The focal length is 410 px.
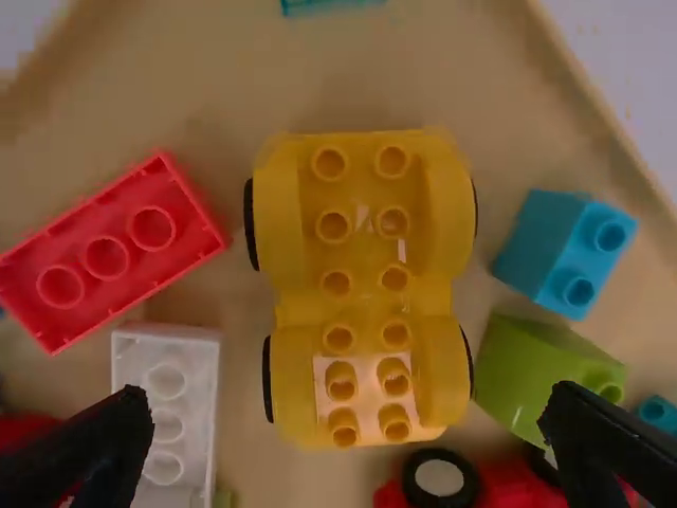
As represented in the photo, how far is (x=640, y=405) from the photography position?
0.529 feet

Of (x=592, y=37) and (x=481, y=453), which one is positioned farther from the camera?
(x=481, y=453)

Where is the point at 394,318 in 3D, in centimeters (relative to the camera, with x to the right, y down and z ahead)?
(1.4, 1.8, 12.3)

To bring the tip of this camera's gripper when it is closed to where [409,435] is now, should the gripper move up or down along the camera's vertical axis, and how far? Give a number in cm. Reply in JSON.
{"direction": "down", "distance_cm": 2.2}

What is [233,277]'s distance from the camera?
5.41 inches

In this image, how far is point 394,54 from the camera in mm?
125

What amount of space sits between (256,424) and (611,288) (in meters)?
0.139

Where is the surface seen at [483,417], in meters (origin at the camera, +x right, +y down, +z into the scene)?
(0.052, 0.061, 0.157)

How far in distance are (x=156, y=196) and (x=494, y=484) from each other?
150mm

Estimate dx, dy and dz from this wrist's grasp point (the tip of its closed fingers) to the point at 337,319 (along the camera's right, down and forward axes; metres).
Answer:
(-0.003, -0.016, 0.028)

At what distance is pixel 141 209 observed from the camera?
0.385ft

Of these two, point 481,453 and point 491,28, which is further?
point 481,453

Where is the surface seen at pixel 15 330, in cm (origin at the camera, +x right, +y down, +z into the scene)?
(-10.9, 2.4, 13.4)

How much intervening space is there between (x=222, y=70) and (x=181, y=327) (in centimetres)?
8.1

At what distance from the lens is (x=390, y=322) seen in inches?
4.79

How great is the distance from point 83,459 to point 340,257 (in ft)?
0.242

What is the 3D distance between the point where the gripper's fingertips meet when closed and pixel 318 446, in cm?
4.0

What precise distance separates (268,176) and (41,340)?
8.4 centimetres

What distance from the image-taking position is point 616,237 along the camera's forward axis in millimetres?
117

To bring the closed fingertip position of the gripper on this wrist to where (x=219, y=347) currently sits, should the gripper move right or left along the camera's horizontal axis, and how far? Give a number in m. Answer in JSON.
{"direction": "left", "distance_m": 0.041}

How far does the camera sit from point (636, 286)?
0.491ft

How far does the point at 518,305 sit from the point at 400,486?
8.0 centimetres

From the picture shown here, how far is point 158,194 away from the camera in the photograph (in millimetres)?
120

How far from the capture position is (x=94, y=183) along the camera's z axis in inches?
5.00

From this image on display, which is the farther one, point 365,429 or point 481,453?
point 481,453
